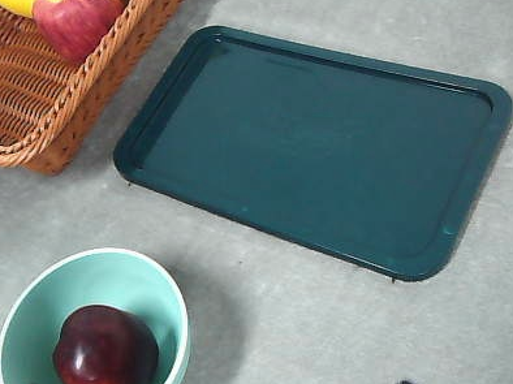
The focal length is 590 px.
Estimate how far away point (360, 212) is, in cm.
40.0
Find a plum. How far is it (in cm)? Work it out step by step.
Position in the image: (106, 357)
Endpoints: (58, 339), (152, 375)
Apparent size = √((152 - 58)² + (375 - 339)²) = 101 px
Actual size ≈ 6.0 cm
Distance from the camera = focal length · actual size / apparent size = 590 · 6.0 / 101 = 35.0 cm
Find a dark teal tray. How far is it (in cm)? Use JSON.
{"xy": [354, 158], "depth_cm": 42.1}
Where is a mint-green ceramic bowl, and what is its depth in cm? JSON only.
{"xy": [113, 276], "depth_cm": 38.9}
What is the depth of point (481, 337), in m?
0.348
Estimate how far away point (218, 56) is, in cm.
49.8
